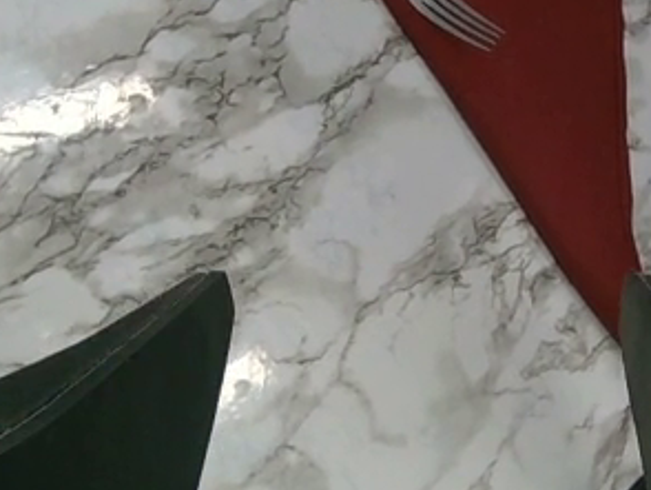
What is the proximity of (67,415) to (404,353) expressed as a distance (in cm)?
36.6

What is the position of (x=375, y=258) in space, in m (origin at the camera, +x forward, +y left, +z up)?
(0.446, -0.026, -0.007)

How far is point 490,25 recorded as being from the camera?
492 mm

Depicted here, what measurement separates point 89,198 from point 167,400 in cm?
25.1

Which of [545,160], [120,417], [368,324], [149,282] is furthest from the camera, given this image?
[545,160]

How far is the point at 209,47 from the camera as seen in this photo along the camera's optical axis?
15.62 inches

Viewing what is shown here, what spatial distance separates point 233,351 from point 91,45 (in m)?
0.14

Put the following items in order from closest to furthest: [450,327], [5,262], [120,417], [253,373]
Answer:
[120,417]
[5,262]
[253,373]
[450,327]

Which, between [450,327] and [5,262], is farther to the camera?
[450,327]

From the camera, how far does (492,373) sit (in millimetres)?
490

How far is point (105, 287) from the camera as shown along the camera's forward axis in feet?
1.20

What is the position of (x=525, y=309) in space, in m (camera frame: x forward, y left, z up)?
(0.509, -0.120, -0.038)

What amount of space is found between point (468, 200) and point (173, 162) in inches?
7.00

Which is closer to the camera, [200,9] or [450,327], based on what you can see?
[200,9]

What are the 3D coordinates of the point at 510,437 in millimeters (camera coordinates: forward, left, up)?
(495, -106, -111)

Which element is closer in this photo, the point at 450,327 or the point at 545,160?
the point at 450,327

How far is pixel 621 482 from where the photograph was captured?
0.55m

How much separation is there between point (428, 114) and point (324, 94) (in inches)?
2.72

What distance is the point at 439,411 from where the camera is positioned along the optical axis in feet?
1.53

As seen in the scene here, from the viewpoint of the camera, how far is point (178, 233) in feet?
1.26

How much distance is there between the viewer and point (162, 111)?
0.38 m

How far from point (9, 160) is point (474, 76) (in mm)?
256

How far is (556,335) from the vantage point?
52.4cm
